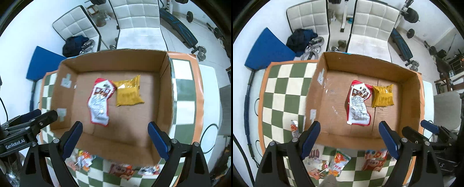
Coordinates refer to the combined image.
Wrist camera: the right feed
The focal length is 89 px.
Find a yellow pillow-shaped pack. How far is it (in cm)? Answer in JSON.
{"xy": [383, 96], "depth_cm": 29.1}
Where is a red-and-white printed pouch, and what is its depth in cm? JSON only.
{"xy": [358, 103], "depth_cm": 29.5}
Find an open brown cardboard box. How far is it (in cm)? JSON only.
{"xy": [363, 61], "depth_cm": 25.1}
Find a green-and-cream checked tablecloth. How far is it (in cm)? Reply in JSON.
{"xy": [281, 92], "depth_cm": 29.8}
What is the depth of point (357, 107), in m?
0.291
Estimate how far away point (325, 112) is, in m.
0.296
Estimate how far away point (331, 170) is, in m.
0.258
